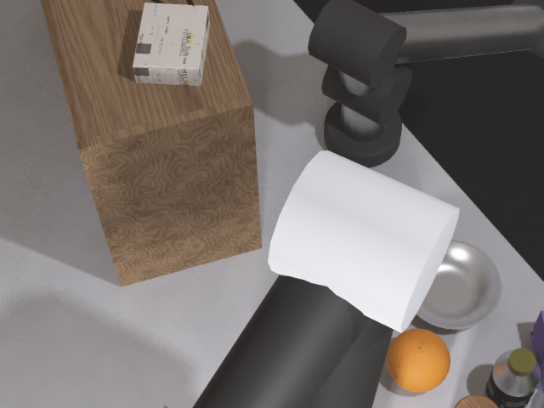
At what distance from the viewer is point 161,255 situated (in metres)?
1.386

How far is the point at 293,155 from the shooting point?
1524 millimetres

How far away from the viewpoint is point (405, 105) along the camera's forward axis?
8.130ft

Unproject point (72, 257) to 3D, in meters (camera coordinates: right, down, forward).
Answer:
(-0.265, 0.071, 1.449)

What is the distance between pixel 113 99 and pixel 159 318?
0.343 metres

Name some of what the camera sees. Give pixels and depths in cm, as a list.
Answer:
- bowl [462,289]: 140.9 cm

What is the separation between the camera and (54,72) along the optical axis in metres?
1.607

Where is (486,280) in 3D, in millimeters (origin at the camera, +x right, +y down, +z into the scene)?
(276, 99, 1402)

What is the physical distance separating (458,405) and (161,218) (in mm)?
411

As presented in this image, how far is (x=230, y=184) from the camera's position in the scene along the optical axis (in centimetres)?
129.2

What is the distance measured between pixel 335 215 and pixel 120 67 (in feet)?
1.532

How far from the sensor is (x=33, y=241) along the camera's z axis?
146.2 centimetres

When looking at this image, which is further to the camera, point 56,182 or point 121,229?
point 56,182

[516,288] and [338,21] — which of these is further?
[516,288]

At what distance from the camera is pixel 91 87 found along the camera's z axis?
1.188 metres

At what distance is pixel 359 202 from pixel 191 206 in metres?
0.516

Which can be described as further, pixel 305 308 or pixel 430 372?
pixel 430 372

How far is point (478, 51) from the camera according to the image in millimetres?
1423
